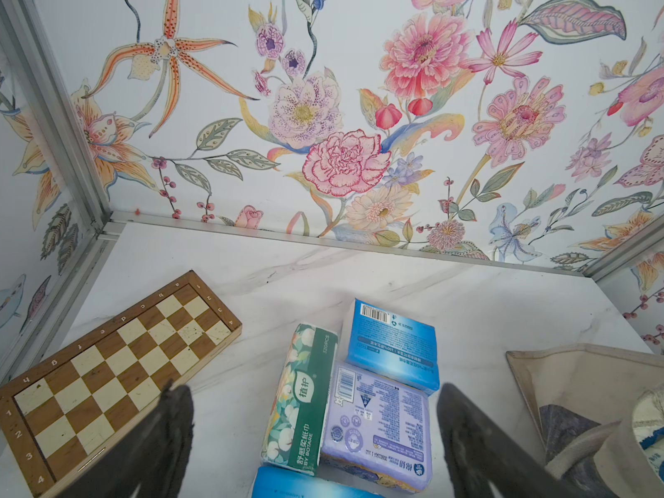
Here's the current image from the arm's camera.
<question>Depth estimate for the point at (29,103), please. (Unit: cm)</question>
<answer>34.3 cm</answer>
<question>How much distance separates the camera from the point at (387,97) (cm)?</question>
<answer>43.7 cm</answer>
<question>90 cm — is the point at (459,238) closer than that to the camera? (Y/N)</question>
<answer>Y</answer>
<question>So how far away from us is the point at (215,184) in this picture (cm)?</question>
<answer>50.5 cm</answer>
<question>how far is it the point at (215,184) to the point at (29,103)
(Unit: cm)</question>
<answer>25.4 cm</answer>
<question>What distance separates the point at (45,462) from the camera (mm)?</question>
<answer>257 mm</answer>
